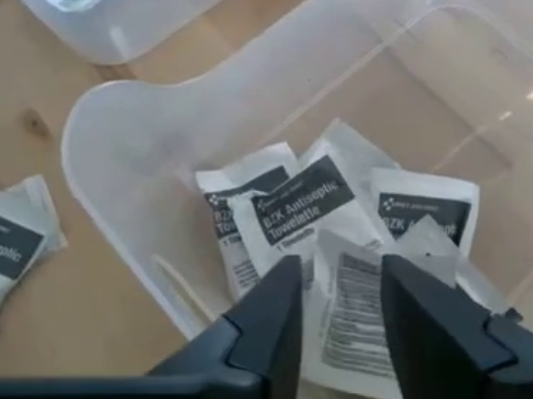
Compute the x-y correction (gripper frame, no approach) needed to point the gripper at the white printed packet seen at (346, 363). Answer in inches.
right: 0.1 and down: 2.3
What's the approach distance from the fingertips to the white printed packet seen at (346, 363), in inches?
1.6
